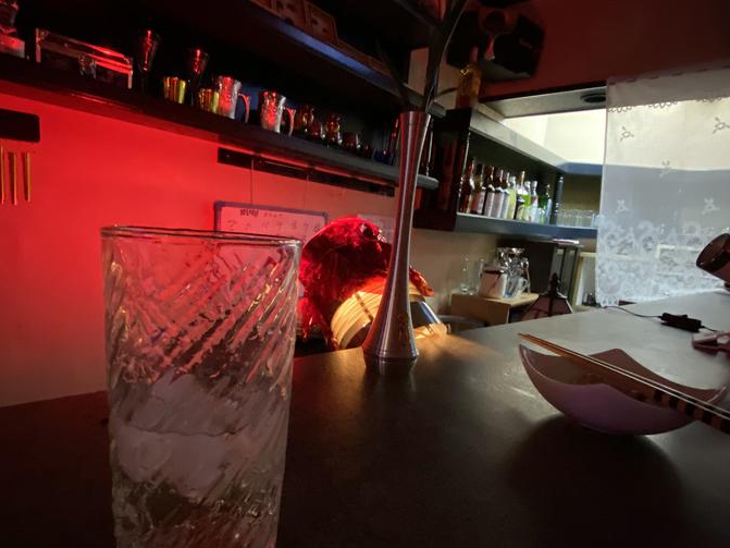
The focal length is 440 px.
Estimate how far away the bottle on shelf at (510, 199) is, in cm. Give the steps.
Opposite edges: (511, 174), (509, 219)
Actual size ≈ 29.5 cm
Size in the image = √((511 − 509)² + (219 − 174)²) = 45 px
Distance = focal length × actual size / size in the image = 440 × 29.5 / 45 = 288.4 cm
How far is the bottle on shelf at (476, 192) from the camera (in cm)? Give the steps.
Opposite edges: (481, 164), (474, 214)
Actual size ≈ 29.0 cm
Size in the image = √((481 − 474)² + (214 − 164)²) = 50 px
Distance = focal length × actual size / size in the image = 440 × 29.0 / 50 = 255.2 cm
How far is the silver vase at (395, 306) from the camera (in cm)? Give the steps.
Opposite edges: (403, 112), (389, 370)
Actual size ≈ 38.3 cm
Size in the image = √((403 − 389)² + (370 − 112)²) = 258 px
Distance = focal length × actual size / size in the image = 440 × 38.3 / 258 = 65.3 cm
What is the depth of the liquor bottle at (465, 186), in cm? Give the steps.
Opposite edges: (470, 158), (464, 213)
Actual size ≈ 31.2 cm
Size in the image = √((470 − 464)² + (213 − 158)²) = 55 px
Distance = focal length × actual size / size in the image = 440 × 31.2 / 55 = 249.6 cm
